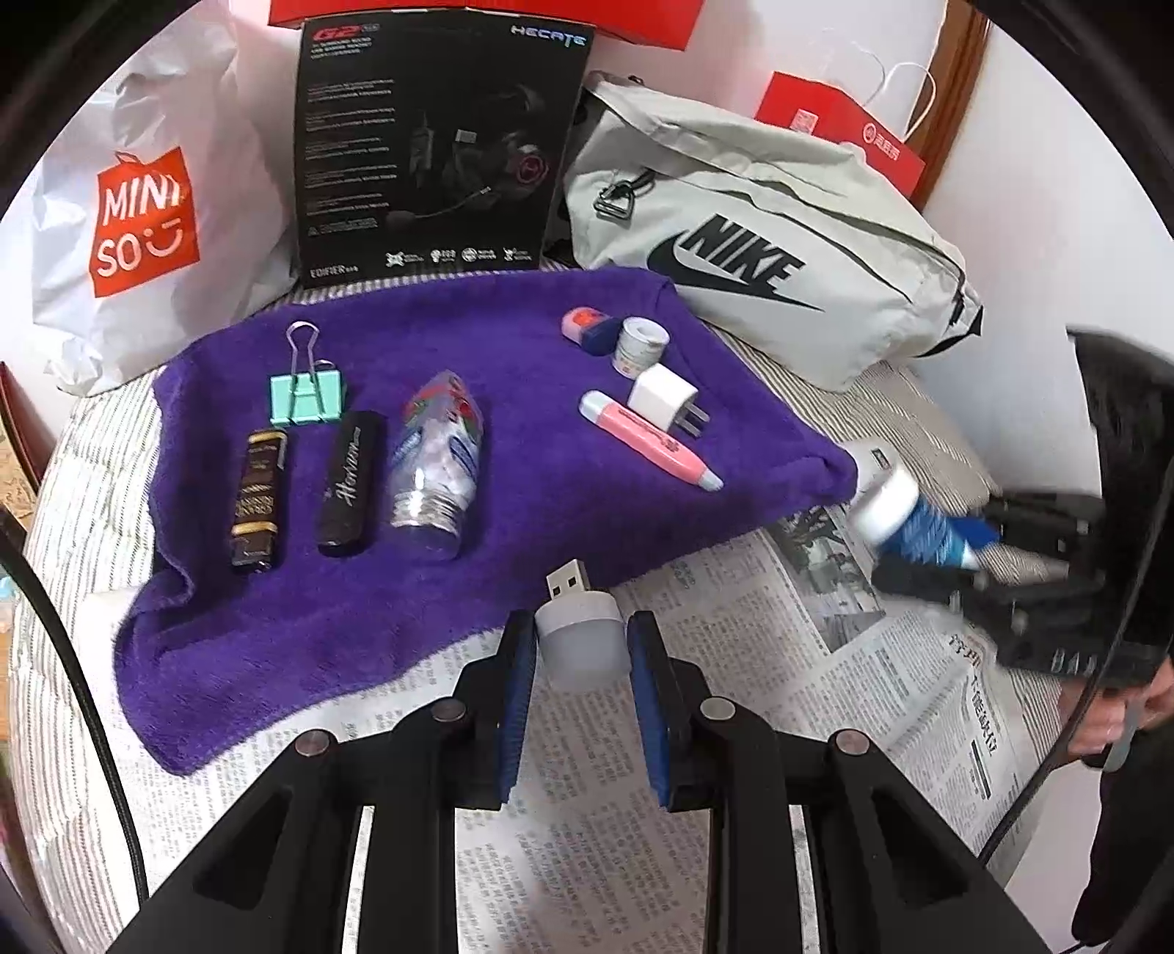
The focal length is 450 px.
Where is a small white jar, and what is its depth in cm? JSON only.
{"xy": [639, 346], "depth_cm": 26.4}
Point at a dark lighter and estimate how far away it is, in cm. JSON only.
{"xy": [257, 500], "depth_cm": 16.7}
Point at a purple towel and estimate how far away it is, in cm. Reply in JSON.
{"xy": [514, 514], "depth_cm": 20.4}
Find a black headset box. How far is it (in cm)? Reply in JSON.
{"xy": [434, 147], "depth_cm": 23.7}
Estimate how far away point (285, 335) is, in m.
0.216
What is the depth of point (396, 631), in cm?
13.9
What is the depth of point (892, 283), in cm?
26.2
